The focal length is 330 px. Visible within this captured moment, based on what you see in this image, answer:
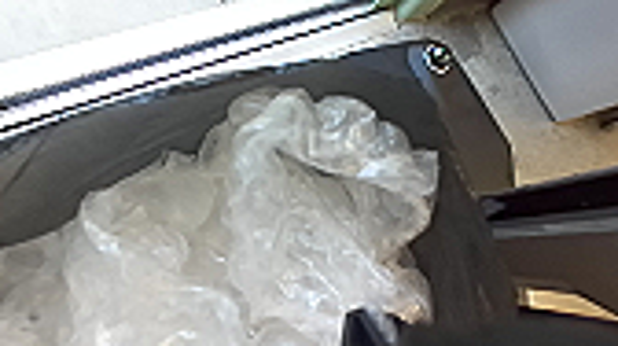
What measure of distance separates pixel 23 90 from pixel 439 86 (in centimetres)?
79.3

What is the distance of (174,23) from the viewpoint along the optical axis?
761mm

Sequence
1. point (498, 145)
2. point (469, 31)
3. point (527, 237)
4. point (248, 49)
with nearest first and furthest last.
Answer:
1. point (527, 237)
2. point (498, 145)
3. point (248, 49)
4. point (469, 31)

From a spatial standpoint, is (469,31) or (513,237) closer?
(513,237)

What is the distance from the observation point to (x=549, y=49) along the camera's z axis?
1.010m

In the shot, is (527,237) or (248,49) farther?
(248,49)

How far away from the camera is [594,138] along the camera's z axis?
3.690ft

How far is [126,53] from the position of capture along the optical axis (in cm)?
72.6

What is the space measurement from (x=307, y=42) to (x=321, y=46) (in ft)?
0.128

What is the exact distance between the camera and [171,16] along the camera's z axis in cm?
76.1

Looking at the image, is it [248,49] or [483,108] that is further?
[248,49]

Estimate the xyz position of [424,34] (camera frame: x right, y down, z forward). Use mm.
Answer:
(334, -398, 958)

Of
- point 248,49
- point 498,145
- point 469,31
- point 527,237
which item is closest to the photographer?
point 527,237

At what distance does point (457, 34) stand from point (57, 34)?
41.38 inches

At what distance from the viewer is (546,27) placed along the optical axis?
99.7cm

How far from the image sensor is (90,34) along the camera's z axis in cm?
71.5

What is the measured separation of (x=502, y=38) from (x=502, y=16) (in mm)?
67

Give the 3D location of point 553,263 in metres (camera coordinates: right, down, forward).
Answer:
(0.147, 0.054, 0.200)

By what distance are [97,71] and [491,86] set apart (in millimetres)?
1068

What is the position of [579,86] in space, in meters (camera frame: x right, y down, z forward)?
(0.812, -0.260, 0.998)

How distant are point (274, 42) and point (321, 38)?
126 mm

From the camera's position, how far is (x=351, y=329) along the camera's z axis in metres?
0.105

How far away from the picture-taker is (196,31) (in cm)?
77.0
